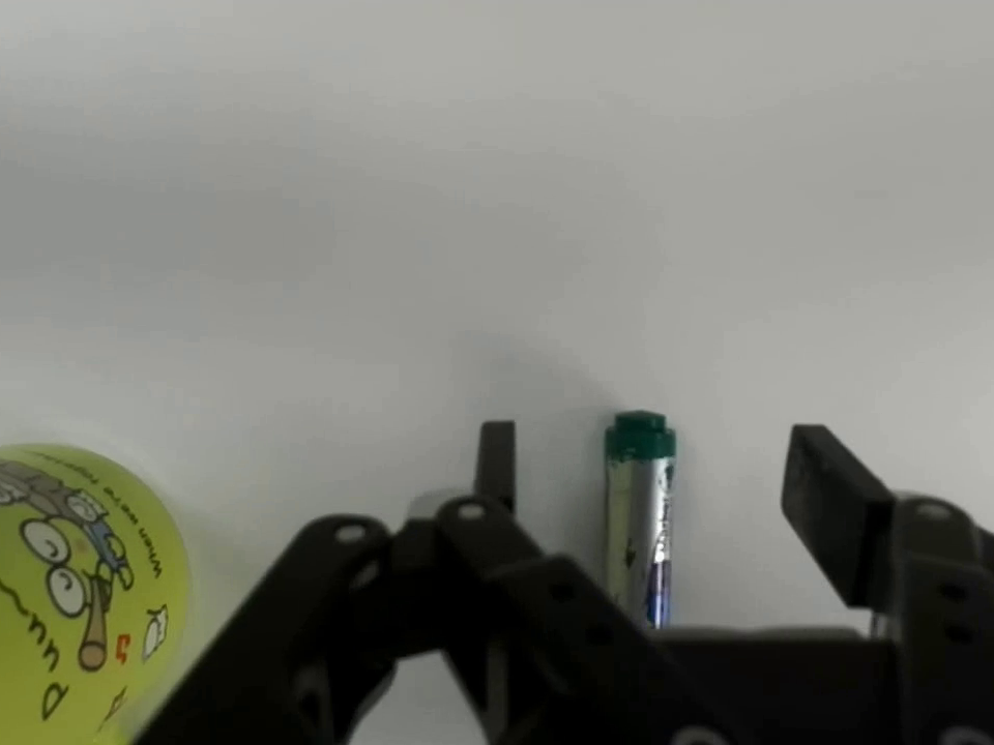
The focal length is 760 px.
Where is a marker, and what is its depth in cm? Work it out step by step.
Position in the image: (639, 517)
Edges: (605, 519), (671, 519)
Size in the image = 671 - 605 = 66 px
Actual size ≈ 1.8 cm
Depth = focal length * actual size / size in the image = 760 * 1.8 / 66 = 20.7 cm
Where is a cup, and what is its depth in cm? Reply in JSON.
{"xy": [38, 580], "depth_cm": 15.3}
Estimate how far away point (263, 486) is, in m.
0.219
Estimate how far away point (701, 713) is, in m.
0.073
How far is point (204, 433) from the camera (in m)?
0.218
